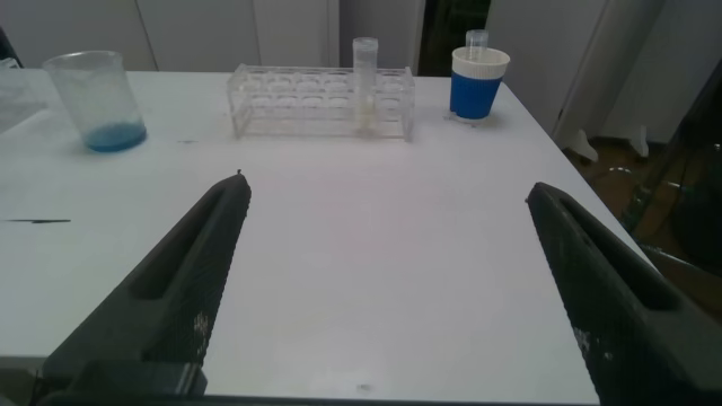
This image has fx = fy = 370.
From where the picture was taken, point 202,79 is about 65.5 centimeters away.
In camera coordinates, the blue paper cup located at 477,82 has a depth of 49.6 centimeters.
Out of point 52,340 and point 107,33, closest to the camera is point 52,340.
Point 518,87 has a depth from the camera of 156.1 centimeters.
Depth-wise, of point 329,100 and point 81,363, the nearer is point 81,363.
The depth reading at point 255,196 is 39.5 centimeters.
